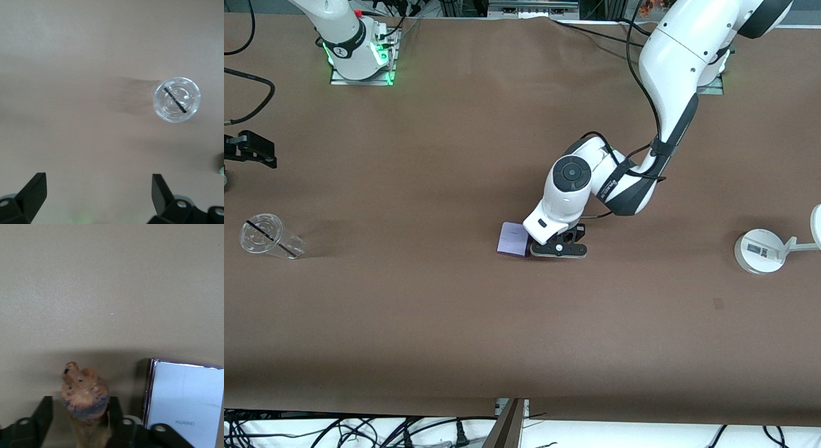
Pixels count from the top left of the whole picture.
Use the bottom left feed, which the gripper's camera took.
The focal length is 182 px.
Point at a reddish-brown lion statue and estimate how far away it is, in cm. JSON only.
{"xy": [85, 399], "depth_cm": 11.7}
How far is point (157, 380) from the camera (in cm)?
16.8
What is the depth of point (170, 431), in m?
0.10
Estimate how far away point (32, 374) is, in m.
0.18
